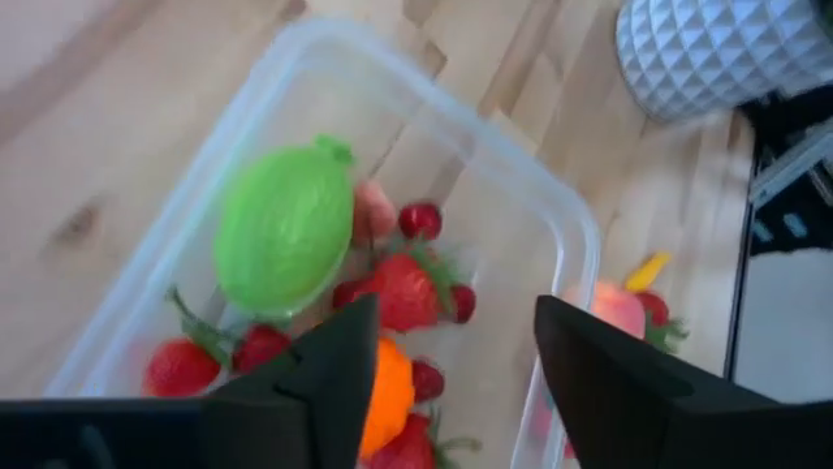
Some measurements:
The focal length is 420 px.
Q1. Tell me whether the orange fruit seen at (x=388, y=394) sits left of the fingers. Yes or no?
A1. yes

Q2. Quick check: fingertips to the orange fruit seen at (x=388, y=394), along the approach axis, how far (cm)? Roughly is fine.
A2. 4cm

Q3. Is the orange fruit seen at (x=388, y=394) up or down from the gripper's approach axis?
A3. down

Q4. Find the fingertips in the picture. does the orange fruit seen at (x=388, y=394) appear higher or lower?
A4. lower

